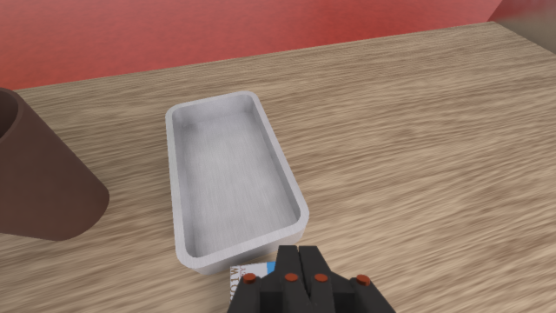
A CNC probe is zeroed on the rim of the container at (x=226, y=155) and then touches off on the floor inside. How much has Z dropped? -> 30 millimetres
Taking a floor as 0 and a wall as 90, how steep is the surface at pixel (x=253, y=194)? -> 0 degrees
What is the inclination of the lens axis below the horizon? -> 55 degrees
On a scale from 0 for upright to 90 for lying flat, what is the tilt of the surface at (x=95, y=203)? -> 7 degrees
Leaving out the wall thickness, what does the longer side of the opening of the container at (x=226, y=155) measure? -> 174 millimetres
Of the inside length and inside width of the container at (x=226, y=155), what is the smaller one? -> 96 millimetres
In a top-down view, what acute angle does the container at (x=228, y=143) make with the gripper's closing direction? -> 70 degrees
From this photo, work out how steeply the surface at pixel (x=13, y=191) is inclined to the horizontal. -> 83 degrees
